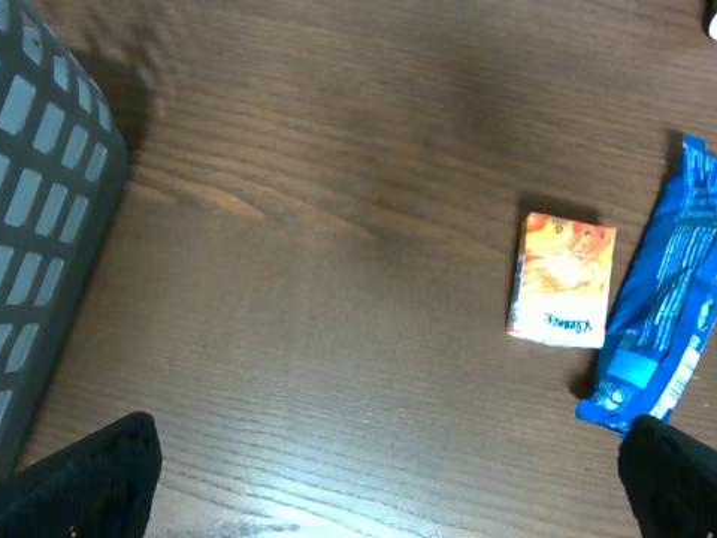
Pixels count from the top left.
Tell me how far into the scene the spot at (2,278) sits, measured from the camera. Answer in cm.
23.5 centimetres
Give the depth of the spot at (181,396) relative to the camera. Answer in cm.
31.6 centimetres
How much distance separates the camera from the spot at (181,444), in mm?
311 millimetres
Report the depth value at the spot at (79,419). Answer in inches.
12.5 inches
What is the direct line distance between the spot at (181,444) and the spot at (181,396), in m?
0.029 metres
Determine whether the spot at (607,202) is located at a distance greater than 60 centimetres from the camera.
no
